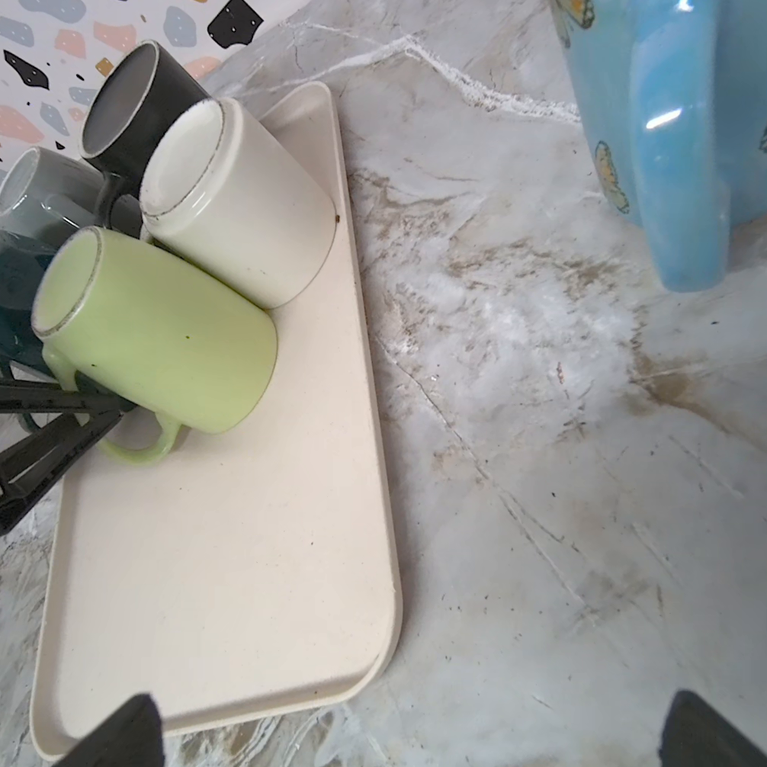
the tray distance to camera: 11.1in.
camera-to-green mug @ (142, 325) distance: 10.2in.
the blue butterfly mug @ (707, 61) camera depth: 4.7in.
